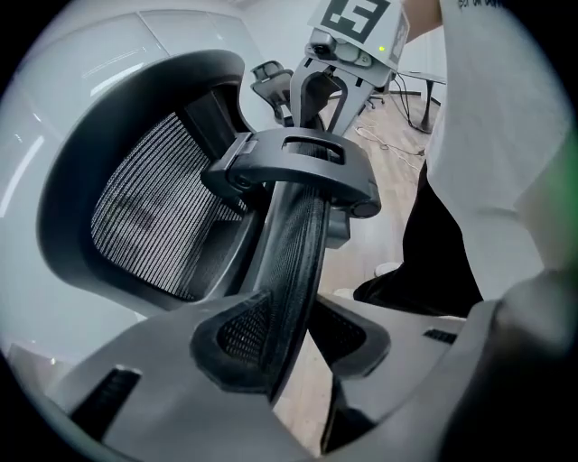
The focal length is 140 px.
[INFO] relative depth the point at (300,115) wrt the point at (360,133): -116cm
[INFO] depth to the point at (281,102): 116cm
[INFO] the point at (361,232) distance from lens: 86cm
